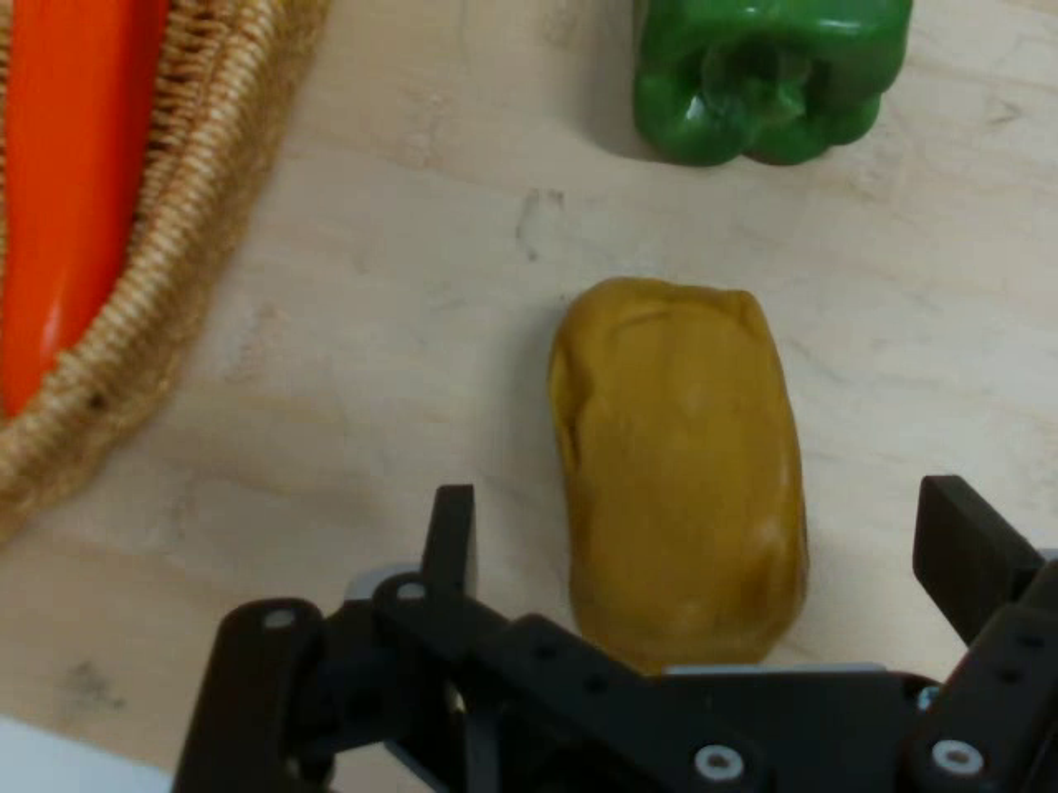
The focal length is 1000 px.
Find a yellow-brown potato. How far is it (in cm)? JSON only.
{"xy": [678, 479], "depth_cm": 20.6}
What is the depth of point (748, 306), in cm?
22.4
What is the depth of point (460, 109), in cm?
28.5
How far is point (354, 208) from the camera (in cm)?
27.5
